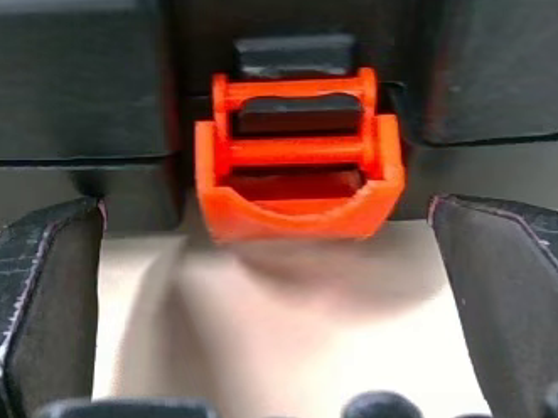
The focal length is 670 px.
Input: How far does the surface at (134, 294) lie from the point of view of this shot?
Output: 12.2 centimetres.
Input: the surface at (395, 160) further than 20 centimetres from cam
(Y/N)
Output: N.
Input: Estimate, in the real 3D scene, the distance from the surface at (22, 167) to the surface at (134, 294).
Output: 3.4 centimetres.
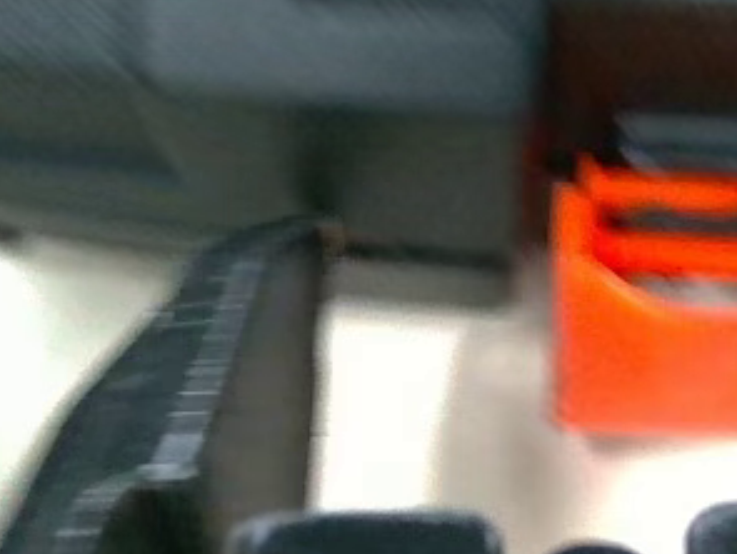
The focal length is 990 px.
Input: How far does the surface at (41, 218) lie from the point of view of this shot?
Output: 12.0 centimetres.
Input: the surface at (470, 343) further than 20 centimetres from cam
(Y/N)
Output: N.
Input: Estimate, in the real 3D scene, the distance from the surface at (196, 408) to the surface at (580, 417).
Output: 6.0 centimetres.
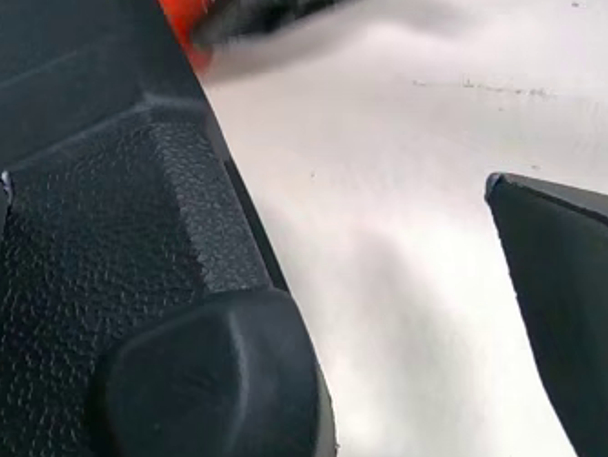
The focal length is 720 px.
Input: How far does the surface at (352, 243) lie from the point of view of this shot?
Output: 16.7 centimetres.
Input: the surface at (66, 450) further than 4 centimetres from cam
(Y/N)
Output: Y.
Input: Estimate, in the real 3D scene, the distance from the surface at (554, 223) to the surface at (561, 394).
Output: 2.1 centimetres.
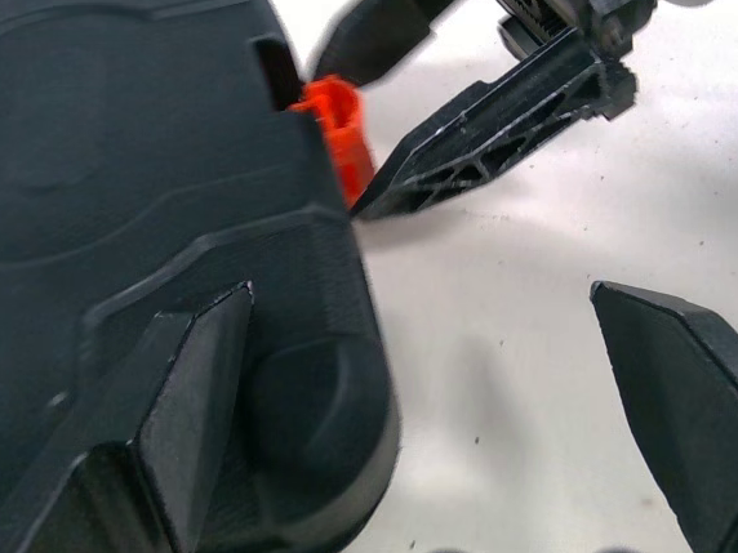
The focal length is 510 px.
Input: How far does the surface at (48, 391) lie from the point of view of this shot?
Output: 9.8 centimetres.
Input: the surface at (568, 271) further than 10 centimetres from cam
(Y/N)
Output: Y.
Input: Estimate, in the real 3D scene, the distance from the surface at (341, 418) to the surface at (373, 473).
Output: 1.3 centimetres.
